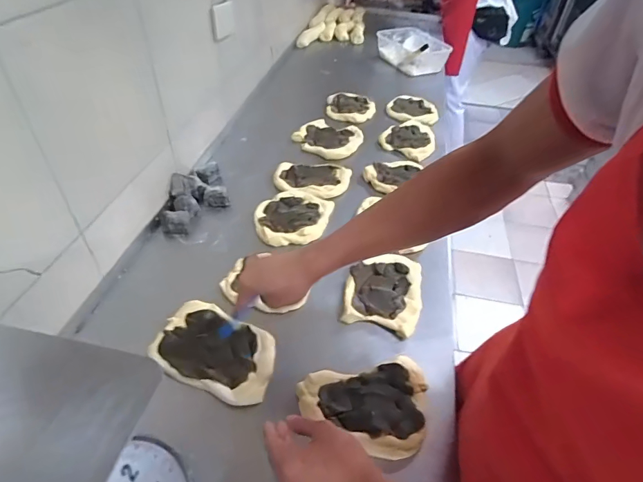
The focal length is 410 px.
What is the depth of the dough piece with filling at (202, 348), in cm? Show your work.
Edges: (156, 335), (266, 390)
Physical size: about 19.3 cm
Apparent size = sqrt((266 - 156)^2 + (390 - 335)^2) = 123 px
Depth = focal length * physical size / apparent size = 410 * 19.3 / 123 = 64.3 cm
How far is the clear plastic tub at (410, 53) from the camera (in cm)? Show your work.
Edges: (376, 33), (444, 67)
Physical size: about 29.3 cm
Apparent size = sqrt((444 - 376)^2 + (67 - 33)^2) = 76 px
Depth = focal length * physical size / apparent size = 410 * 29.3 / 76 = 158.1 cm
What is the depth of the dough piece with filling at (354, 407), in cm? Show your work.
Edges: (296, 389), (428, 389)
Physical size: about 18.8 cm
Apparent size = 428 - 296 = 132 px
Depth = focal length * physical size / apparent size = 410 * 18.8 / 132 = 58.4 cm
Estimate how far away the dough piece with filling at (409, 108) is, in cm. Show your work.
Edges: (385, 107), (438, 114)
Physical size: about 16.6 cm
Apparent size = sqrt((438 - 385)^2 + (114 - 107)^2) = 53 px
Depth = focal length * physical size / apparent size = 410 * 16.6 / 53 = 128.4 cm
